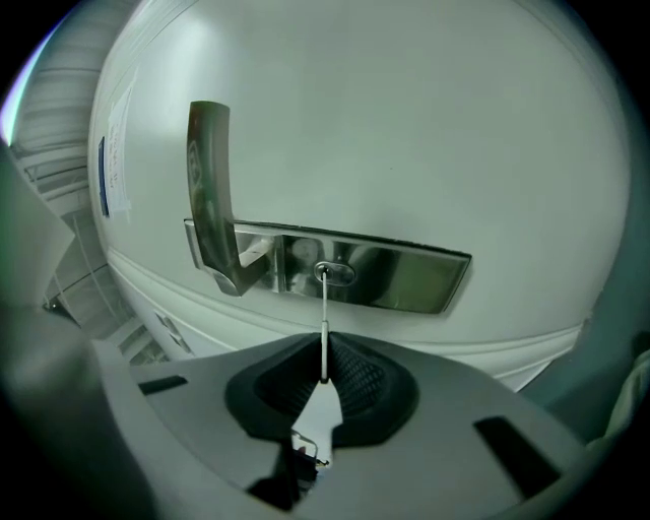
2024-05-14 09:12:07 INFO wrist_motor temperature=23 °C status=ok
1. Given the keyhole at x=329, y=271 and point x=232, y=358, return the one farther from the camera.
The keyhole at x=329, y=271
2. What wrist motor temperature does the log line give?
The log gives a wrist motor temperature of 23 °C.
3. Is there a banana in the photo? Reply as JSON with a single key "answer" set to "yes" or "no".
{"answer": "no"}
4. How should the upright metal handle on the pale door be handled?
Grip it firmly and move it gently.
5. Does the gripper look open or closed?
Closed on a thin metal piece.
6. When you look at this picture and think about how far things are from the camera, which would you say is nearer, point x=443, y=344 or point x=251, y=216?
Point x=251, y=216
